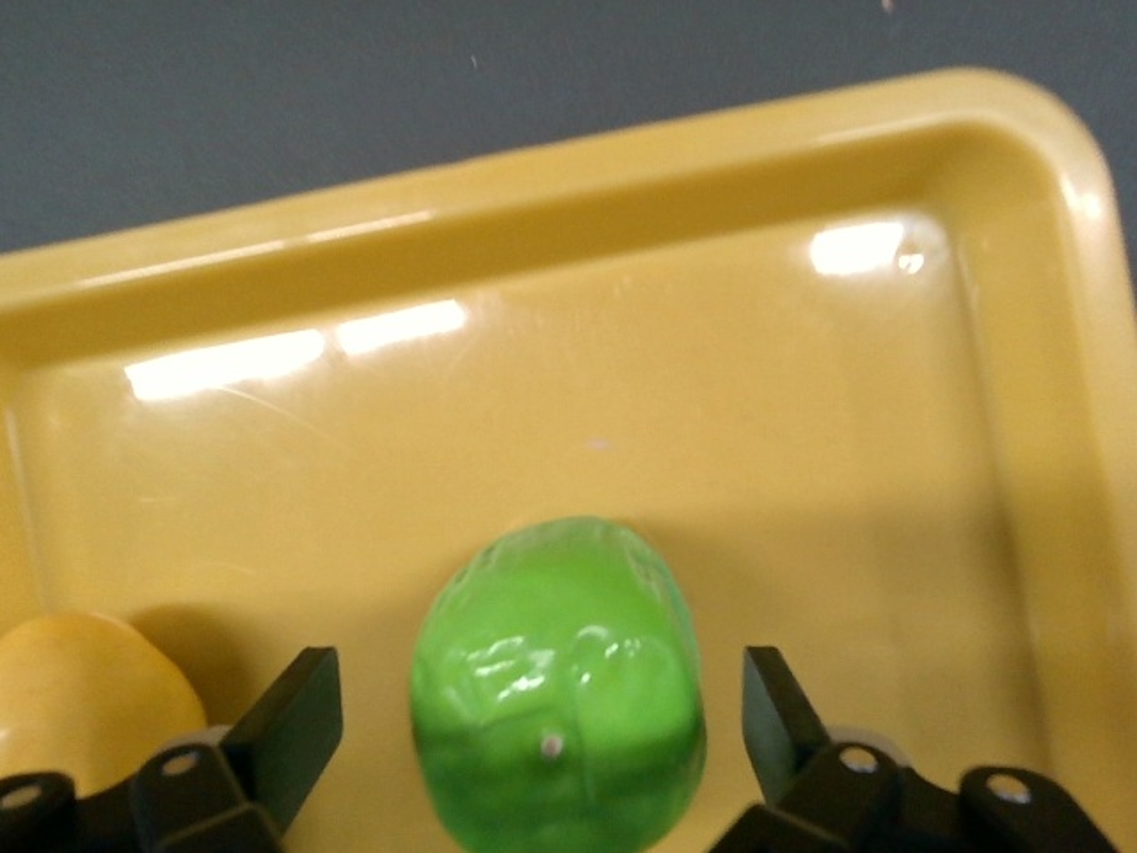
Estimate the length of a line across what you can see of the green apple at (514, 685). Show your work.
Actual size ≈ 5.8 cm
Opposite edges: (411, 685), (700, 685)
Size in pixels = 700 − 411 = 289 px
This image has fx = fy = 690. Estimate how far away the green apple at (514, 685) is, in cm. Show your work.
Distance from the camera = focal length × actual size ÷ size in pixels = 690 × 5.8 ÷ 289 = 13.8 cm
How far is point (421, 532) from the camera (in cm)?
20.4
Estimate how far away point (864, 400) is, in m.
0.199
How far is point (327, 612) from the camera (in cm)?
20.5
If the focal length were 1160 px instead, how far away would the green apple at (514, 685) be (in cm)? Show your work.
Distance from the camera = focal length × actual size ÷ size in pixels = 1160 × 5.8 ÷ 289 = 23.3 cm
